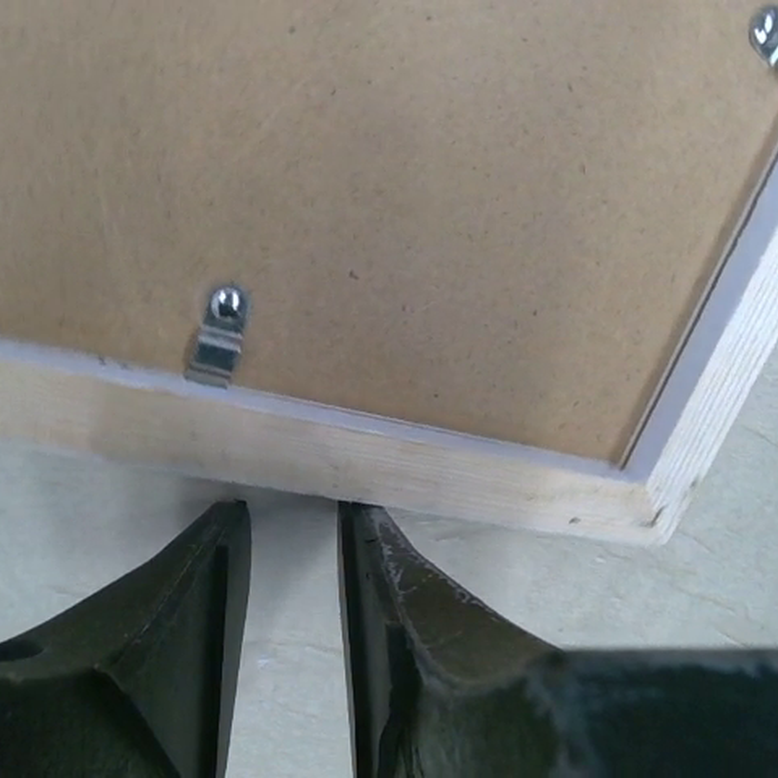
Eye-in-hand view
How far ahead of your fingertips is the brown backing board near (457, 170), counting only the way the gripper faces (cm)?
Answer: Approx. 3.7 centimetres
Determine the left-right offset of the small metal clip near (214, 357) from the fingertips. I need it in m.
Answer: 0.015 metres to the left
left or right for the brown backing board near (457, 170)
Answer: Right
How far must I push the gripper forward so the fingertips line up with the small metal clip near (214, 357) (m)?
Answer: Approx. 0.014 metres
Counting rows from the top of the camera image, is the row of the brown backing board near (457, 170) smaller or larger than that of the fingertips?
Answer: Smaller
